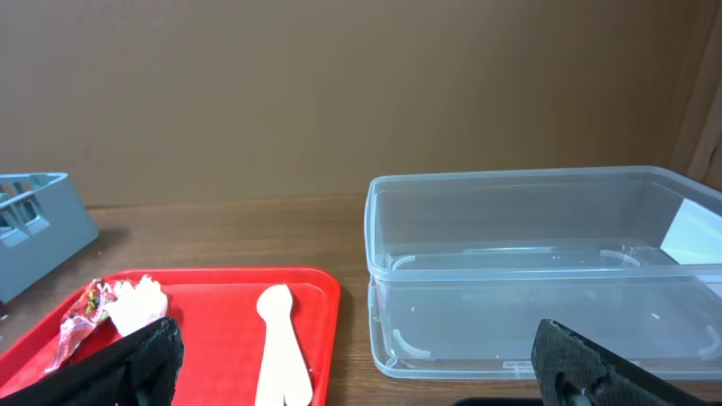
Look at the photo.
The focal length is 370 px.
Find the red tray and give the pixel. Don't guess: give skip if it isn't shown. (204, 328)
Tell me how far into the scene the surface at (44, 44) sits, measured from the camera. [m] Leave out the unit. 0.528
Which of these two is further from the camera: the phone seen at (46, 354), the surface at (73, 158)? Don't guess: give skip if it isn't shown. skip
